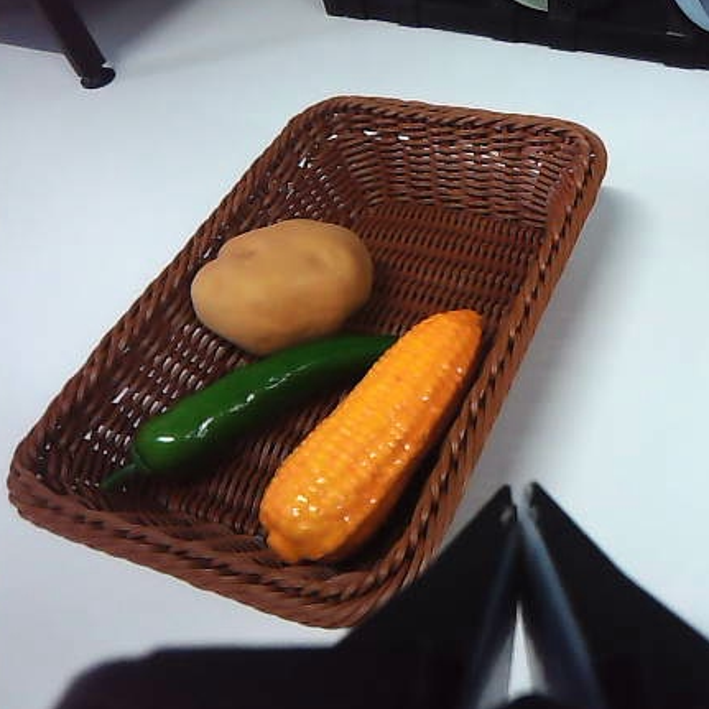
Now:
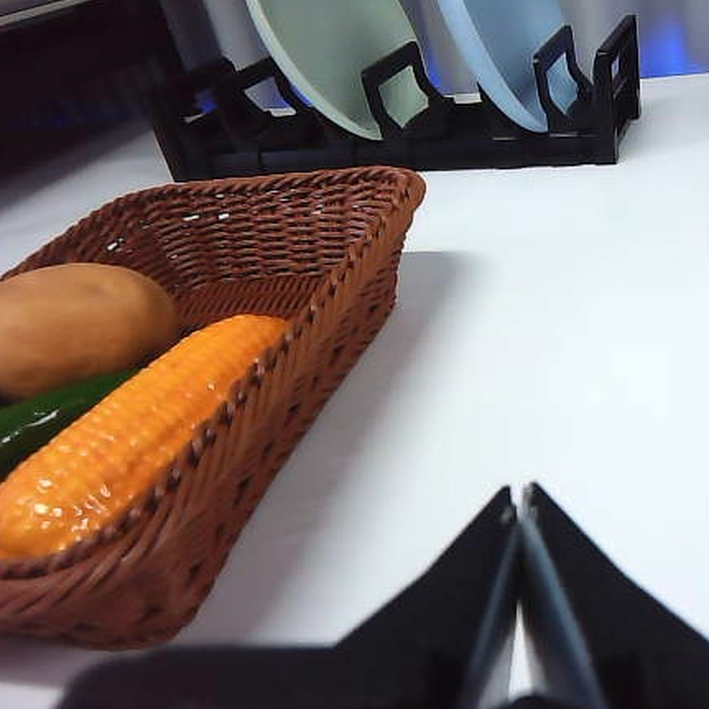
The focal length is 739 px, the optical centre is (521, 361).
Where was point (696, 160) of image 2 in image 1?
out of view
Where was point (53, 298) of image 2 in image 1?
[283, 273]
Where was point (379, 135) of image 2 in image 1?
[544, 6]
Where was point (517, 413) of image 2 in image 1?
[668, 421]
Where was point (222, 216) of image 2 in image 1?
[402, 138]
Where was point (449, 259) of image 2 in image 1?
[616, 199]
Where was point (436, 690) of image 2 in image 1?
on the gripper
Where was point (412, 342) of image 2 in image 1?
[574, 309]
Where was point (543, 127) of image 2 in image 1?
out of view
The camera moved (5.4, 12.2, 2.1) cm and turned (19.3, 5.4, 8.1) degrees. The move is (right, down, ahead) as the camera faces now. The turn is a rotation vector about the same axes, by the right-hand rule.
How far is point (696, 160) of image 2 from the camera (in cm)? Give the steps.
In image 1: out of view, so can't triangulate
Estimated depth ≈ 55.7 cm
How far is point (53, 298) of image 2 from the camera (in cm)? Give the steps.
In image 1: (283, 273)
Lens distortion: small
With the camera's turn undone = (283, 273) rotated by (-19.3, -5.4, -8.1) degrees = (203, 568)
Parallax in y = 568 - 298 = 270 px
Pixels from centre = 568 - 361 = 207 px
Depth = (focal length * move down - pixels from centre * move ahead) / parallax = (739 * 12.2 - 207 * 2.1) / 270 = (9015.8 - 434.7) / 270 = 8581.1 / 270 = 31.8 cm
